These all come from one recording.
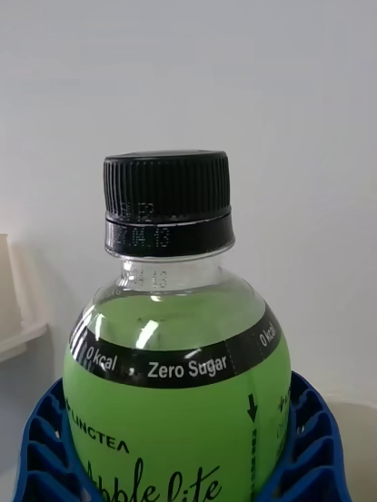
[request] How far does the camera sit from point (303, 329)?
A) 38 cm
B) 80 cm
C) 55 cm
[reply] A
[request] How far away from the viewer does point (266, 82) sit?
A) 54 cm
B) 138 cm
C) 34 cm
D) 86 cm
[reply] C
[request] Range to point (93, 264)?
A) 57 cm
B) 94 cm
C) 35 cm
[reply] A
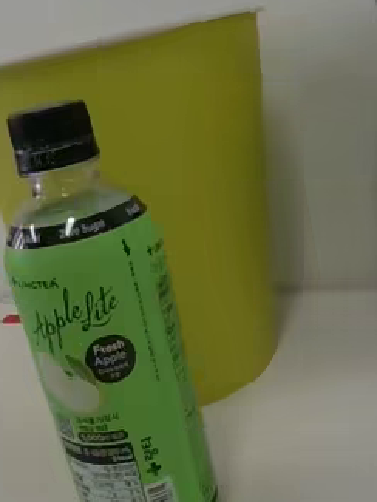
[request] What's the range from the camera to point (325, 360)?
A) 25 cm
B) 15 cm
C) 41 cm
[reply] C
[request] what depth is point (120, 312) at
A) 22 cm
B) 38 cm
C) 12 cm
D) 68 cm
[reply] A
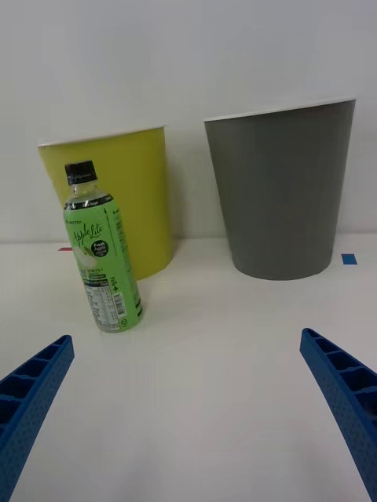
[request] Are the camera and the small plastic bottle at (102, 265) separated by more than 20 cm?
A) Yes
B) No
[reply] A
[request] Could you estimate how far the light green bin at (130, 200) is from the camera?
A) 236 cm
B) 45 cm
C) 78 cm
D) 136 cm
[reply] B
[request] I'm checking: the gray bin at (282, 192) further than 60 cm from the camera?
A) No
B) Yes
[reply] A
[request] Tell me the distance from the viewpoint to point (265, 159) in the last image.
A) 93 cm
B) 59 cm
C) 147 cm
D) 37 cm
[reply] D
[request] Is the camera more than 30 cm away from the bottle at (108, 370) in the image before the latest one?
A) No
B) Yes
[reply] A
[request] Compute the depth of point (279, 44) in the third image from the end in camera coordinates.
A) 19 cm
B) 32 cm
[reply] B
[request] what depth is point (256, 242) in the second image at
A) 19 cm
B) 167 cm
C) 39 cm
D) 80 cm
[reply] C
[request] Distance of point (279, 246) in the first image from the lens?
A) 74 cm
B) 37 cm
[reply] B
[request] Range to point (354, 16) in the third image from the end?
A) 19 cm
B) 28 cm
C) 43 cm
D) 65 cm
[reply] B
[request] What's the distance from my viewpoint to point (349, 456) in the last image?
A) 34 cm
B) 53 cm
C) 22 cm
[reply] C
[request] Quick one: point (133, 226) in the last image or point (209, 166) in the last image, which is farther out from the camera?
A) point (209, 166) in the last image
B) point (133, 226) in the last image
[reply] A
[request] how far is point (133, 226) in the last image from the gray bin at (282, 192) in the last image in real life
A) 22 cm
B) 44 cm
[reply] A
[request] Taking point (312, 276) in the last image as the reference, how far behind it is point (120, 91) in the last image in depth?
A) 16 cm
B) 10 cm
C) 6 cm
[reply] B
